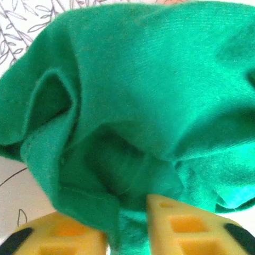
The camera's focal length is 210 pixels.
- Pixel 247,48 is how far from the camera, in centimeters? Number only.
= 6.9
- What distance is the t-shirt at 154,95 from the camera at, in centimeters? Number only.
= 6.9
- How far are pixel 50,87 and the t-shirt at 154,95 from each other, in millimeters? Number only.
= 35
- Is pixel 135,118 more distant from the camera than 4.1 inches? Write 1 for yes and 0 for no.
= 0
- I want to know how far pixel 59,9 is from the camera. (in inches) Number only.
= 3.3
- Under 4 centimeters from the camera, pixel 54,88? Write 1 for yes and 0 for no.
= 0
